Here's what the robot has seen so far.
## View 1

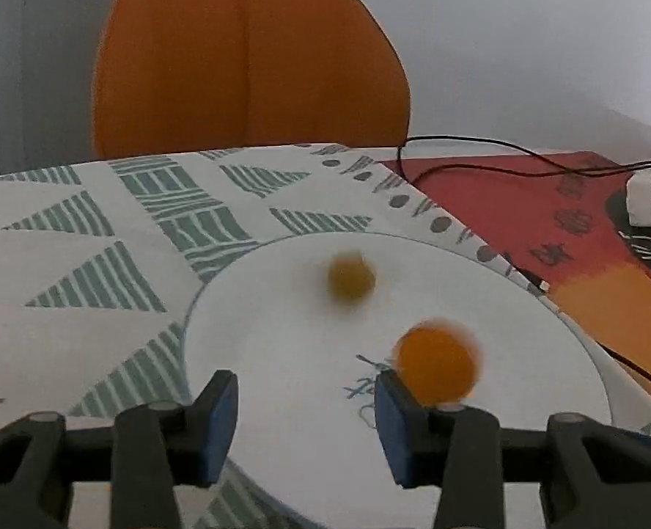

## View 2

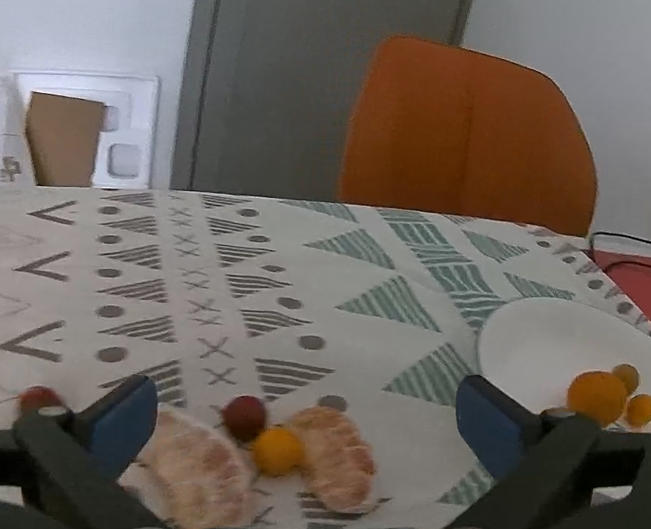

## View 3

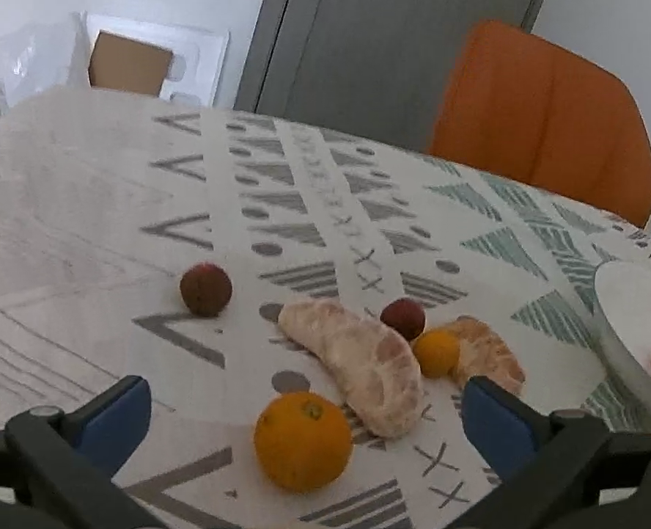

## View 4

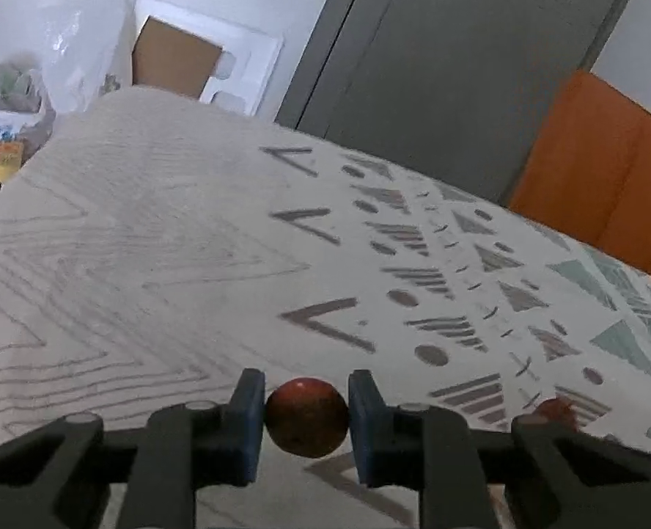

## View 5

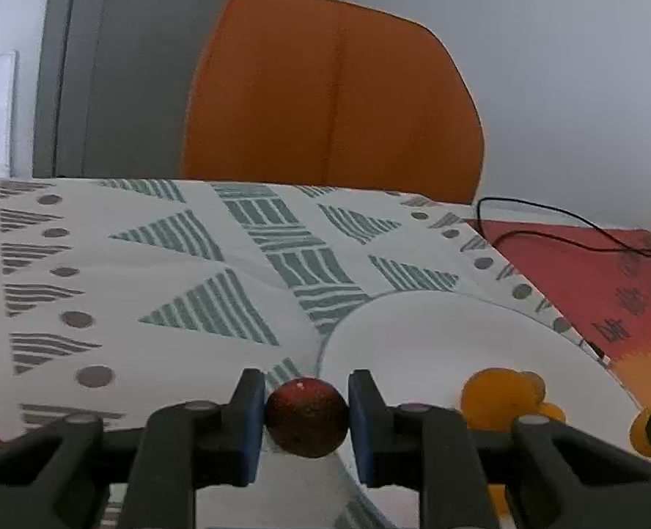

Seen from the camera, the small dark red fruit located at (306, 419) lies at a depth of 5 inches.
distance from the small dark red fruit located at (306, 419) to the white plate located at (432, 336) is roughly 8 inches
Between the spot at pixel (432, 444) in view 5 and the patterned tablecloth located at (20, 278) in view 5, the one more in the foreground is the spot at pixel (432, 444) in view 5.
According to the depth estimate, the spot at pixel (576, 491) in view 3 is 3 inches from the camera.
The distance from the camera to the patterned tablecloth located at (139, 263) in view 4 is 9 inches.
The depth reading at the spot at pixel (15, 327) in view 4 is 7 inches.
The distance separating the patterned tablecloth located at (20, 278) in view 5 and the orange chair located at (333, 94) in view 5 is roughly 22 inches.
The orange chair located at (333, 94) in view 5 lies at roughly 30 inches from the camera.
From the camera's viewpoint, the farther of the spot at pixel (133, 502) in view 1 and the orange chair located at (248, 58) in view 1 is the orange chair located at (248, 58) in view 1.
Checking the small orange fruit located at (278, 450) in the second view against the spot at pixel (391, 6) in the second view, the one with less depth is the small orange fruit located at (278, 450) in the second view.
